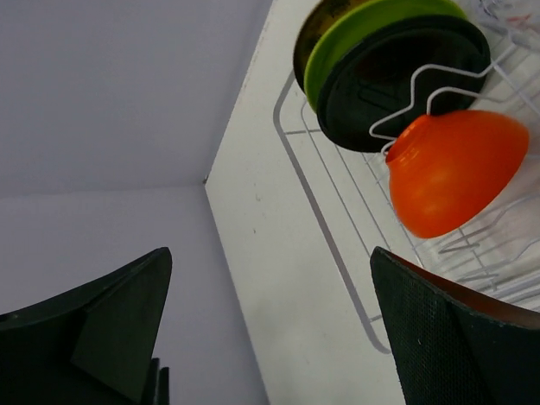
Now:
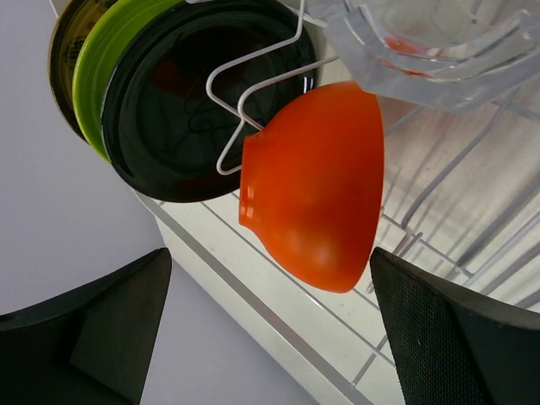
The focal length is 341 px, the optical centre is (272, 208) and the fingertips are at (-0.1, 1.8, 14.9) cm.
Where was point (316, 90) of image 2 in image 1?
[482, 112]
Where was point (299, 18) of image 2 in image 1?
[491, 63]
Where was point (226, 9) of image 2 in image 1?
[448, 28]
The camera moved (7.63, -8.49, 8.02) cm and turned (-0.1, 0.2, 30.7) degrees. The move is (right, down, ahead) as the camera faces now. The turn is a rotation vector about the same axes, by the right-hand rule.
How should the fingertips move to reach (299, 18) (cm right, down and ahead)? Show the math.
Match in image 1: (491, 63)
Lens distortion: small
Without the rotation = (491, 63) rotated by (0.1, -0.2, -30.7) degrees = (385, -29)
Disparity in x = 385 - 299 = 86 px
Pixels from centre = 385 - 272 = 113 px
Depth = (focal length × move right - pixels from centre × move ahead) / disparity = (341 × 7.63 - 113 × 8.02) / 86 = (2601.83 - 906.26) / 86 = 1695.57 / 86 = 19.7 cm
Right of the camera = (x - centre x) × depth / focal length = (299 - 272) × 19.7 / 341 = 1.6 cm
Down from the camera = (y - centre y) × depth / focal length = (18 - 208) × 19.7 / 341 = -11.0 cm
Offset = (right, down, depth) - fingertips = (1.6, -11.0, 19.7) - (-0.1, 1.8, 14.9) = (1.7, -12.8, 4.8) cm
Between the fingers? no
